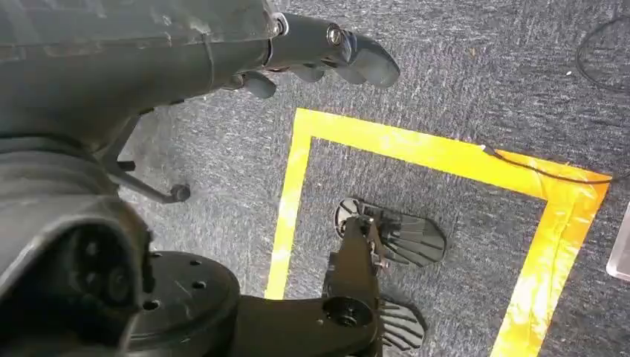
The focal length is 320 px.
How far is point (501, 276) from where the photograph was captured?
56.3 centimetres

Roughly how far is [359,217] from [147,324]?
1.755 ft

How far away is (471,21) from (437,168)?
0.870 feet

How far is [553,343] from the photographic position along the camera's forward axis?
0.526 meters

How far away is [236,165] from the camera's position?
3.144ft

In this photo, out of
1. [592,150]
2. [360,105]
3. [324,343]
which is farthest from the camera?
[360,105]

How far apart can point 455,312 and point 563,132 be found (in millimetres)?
367

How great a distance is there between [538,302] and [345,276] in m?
0.385

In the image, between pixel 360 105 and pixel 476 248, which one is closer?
pixel 476 248

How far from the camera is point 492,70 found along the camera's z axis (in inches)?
21.61

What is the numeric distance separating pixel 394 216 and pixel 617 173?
13.72 inches

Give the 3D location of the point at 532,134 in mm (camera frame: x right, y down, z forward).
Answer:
(356, -74, 522)

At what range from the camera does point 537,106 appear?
1.689 feet

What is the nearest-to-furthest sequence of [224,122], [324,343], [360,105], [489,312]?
[324,343], [489,312], [360,105], [224,122]

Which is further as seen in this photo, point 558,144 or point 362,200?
point 362,200

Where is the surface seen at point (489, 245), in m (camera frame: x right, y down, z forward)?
(0.312, 0.116, 0.569)

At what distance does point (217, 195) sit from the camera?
40.42 inches

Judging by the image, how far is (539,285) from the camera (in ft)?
1.741

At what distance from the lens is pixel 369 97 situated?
685 mm

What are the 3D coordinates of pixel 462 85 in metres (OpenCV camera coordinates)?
(0.267, -0.171, 0.577)

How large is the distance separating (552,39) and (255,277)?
87.4cm

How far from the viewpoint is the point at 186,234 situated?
114.3 centimetres

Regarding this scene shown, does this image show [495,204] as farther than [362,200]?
No
